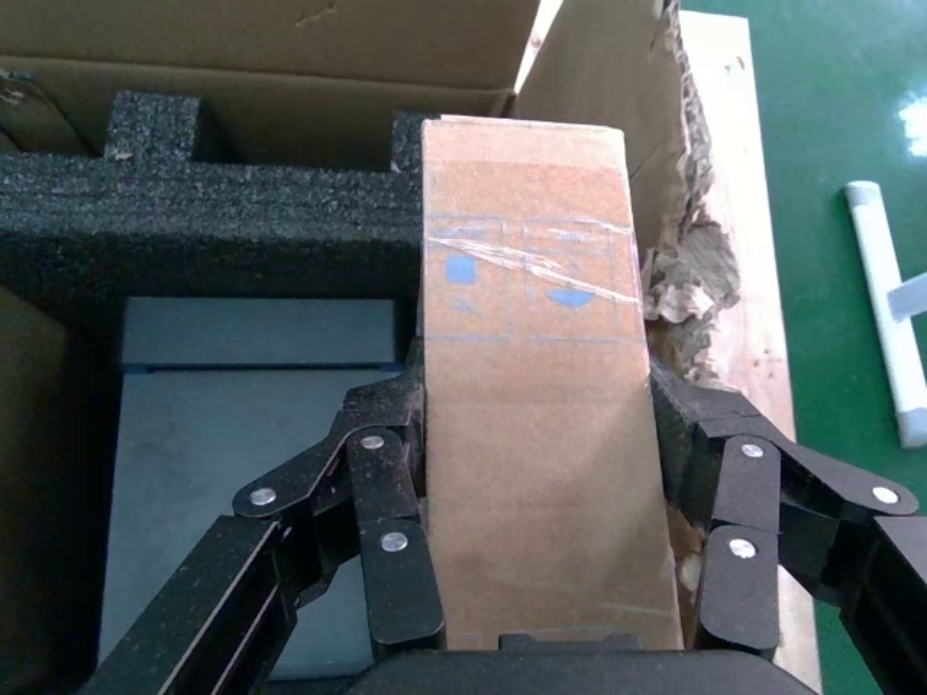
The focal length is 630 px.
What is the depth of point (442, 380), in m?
0.140
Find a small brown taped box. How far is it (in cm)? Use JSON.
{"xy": [549, 549], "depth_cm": 13.2}
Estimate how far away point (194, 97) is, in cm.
31.7
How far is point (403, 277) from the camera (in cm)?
33.7
